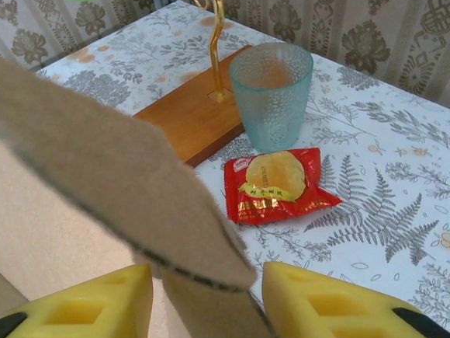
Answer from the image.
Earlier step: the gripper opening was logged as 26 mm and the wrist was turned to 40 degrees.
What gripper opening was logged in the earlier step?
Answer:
The gripper opening was logged as 26 mm.
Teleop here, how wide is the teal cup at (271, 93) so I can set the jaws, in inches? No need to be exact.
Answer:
about 3 in
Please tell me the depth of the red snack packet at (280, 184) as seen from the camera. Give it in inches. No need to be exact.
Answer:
about 11 in
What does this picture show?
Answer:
A gripper with yellow fingers is near a piece of cardboard, above a patterned tablecloth with a cup, a small packet and a wooden board on it.
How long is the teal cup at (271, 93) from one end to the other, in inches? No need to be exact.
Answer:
about 4 in
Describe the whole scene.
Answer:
A table is covered with a white cloth printed with grey ferns and leaves, and patterned fabric or wallpaper is behind it. On the table are a translucent teal cup, a red snack packet and a wooden board with a gold-coloured stand. Brown cardboard fills much of the left side, and two yellow gripper fingers show at the bottom.
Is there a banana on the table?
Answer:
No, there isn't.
